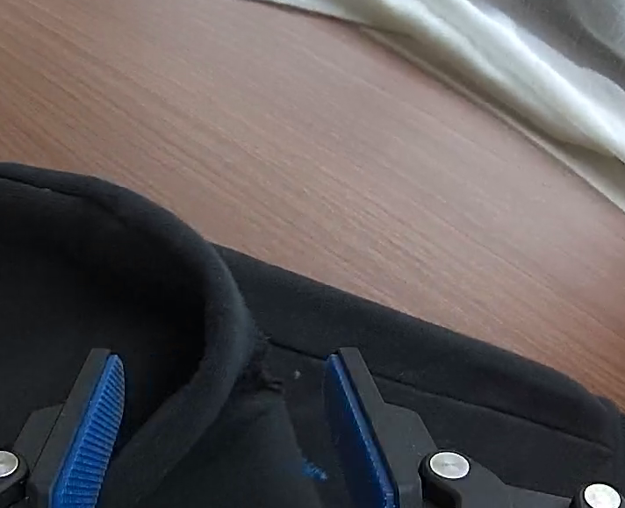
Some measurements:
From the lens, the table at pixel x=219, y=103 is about 0.249 metres away.
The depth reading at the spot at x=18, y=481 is 0.068 metres.
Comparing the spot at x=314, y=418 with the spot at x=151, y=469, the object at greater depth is the spot at x=314, y=418.
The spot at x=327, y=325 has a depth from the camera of 0.205 metres.
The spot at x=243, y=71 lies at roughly 0.262 metres from the camera.
